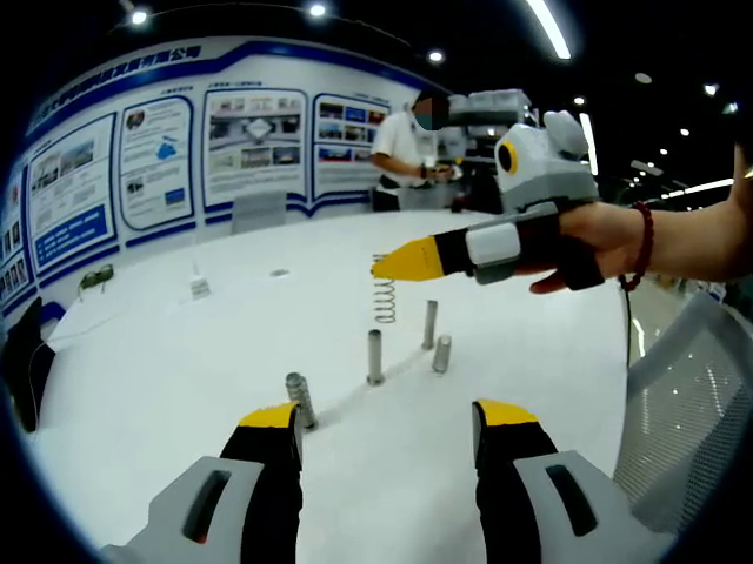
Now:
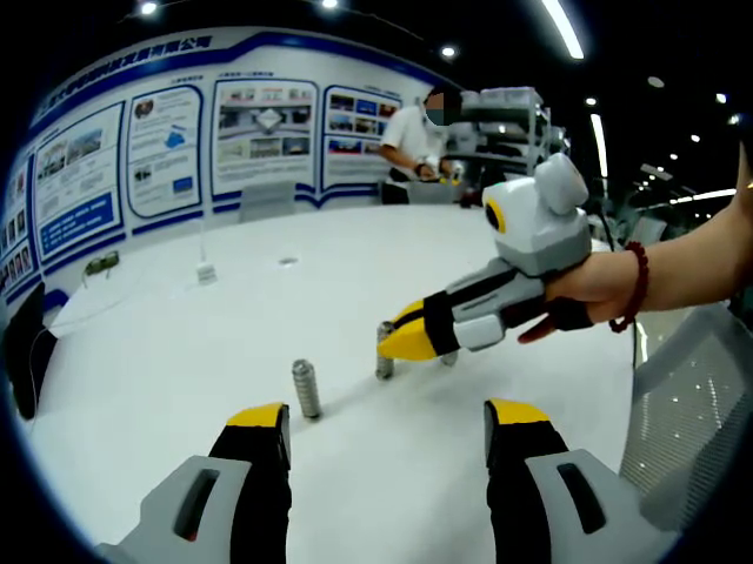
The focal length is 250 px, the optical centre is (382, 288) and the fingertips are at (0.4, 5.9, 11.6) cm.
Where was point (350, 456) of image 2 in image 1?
[345, 462]
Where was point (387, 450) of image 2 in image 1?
[381, 455]
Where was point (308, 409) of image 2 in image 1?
[303, 420]
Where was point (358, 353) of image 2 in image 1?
[350, 362]
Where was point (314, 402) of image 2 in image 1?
[308, 413]
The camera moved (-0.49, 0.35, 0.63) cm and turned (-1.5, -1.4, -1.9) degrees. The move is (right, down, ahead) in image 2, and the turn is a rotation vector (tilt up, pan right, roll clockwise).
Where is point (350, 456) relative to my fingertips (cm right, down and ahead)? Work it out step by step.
Match in image 1: (345, 462)
Lens distortion: too large to triangulate
Depth ≈ 14.7 cm
Right of the camera ≈ -2.3 cm
Down from the camera ≈ 11.9 cm
Offset = (right, down, depth) - fingertips = (-2.3, 11.9, 14.7) - (0.4, 5.9, 11.6) = (-2.7, 6.0, 3.1) cm
Would the fingertips close on that exact spot? no
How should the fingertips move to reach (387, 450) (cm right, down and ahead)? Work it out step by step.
Match in image 1: (381, 455)
Lens distortion: too large to triangulate
Depth ≈ 15.3 cm
Right of the camera ≈ 0.4 cm
Down from the camera ≈ 11.7 cm
Offset = (right, down, depth) - fingertips = (0.4, 11.7, 15.3) - (0.4, 5.9, 11.6) = (0.0, 5.8, 3.7) cm
Would the fingertips close on that exact spot? no
